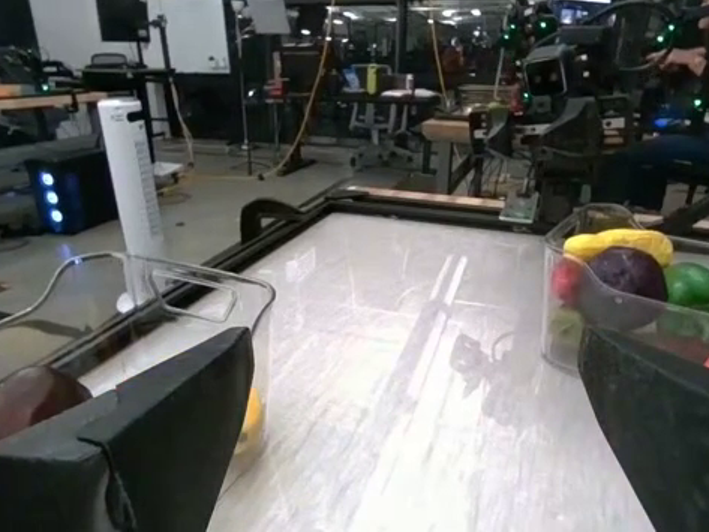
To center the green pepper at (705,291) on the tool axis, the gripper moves 26.1 cm to the right and 9.7 cm down.
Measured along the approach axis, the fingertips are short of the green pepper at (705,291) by 26.7 cm.
